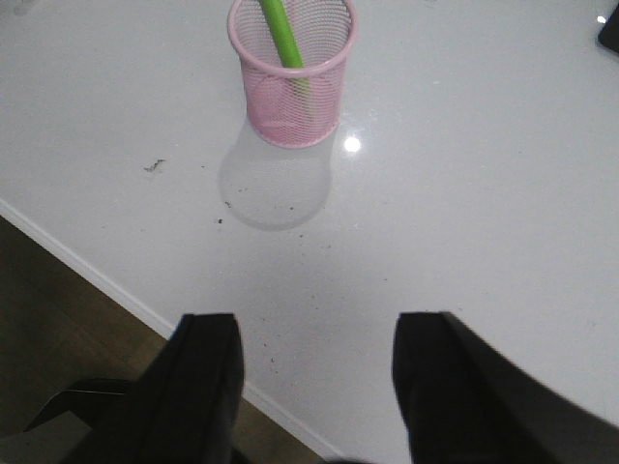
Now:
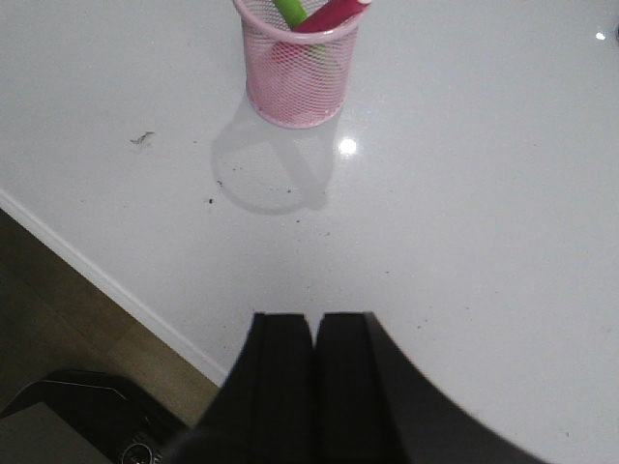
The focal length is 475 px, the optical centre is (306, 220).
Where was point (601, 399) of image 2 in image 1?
[588, 389]
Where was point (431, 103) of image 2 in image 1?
[421, 118]
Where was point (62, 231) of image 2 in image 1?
[86, 256]
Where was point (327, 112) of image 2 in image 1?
[323, 132]
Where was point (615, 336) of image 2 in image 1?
[600, 329]
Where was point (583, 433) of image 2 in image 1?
hidden
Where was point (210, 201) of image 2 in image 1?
[219, 221]
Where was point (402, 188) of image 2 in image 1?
[397, 200]
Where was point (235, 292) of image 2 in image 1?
[246, 304]
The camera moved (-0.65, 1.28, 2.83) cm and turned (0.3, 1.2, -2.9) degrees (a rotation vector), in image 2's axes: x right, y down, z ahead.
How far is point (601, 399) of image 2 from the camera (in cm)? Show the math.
Same point in image 1: (588, 389)
Lens distortion: small
Corrected for the turn = (588, 389) rotated by (-0.3, -1.2, 2.9) degrees = (566, 403)
Parallax in x = 566 - 601 = -35 px
Pixels from centre = 566 - 306 = 260 px
Depth = (focal length * move right - pixels from centre * move ahead) / parallax = (475 * (-0.65) - 260 * 2.83) / (-35) = (-308.75 - 735.8) / (-35) = -1044.55 / (-35) = 29.8 cm
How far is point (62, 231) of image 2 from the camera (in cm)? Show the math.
Same point in image 1: (86, 256)
Lens distortion: small
Corrected for the turn = (86, 256) rotated by (-0.3, -1.2, 2.9) degrees = (72, 247)
Parallax in y = 247 - 231 = 16 px
Pixels from centre = 247 - 220 = 27 px
Depth = (focal length * move down - pixels from centre * move ahead) / parallax = (475 * 1.28 - 27 * 2.83) / 16 = (608 - 76.41) / 16 = 531.59 / 16 = 33.2 cm
